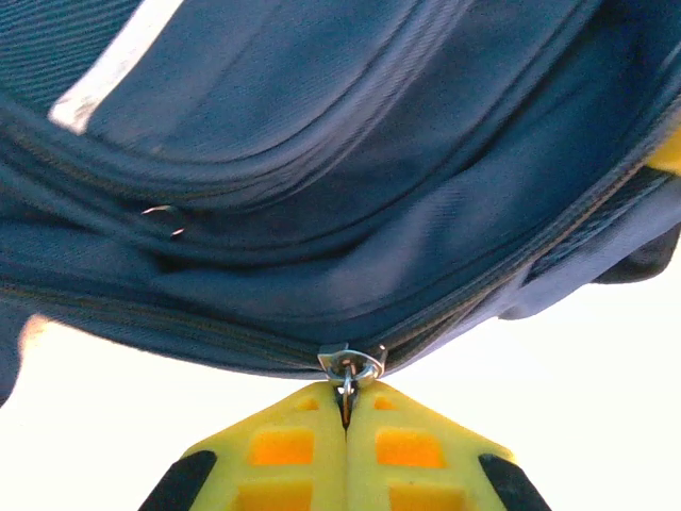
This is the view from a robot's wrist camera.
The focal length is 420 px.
Work out how far the spot at (408, 264) is from the camera's viewpoint. Reply in plain English.
11.4 cm.
Work out how far the spot at (438, 454) is from the camera's viewpoint. Reply in plain English.
6.6 cm.
Work out how far the spot at (116, 484) is from the camera's viewpoint. Reply in plain English.
17.8 cm.
Work out how far the spot at (243, 324) is from the camera's viewpoint. Reply in plain English.
11.7 cm.
Work out how far the spot at (209, 108) is from the camera's viewpoint. Reply in plain English.
10.4 cm.
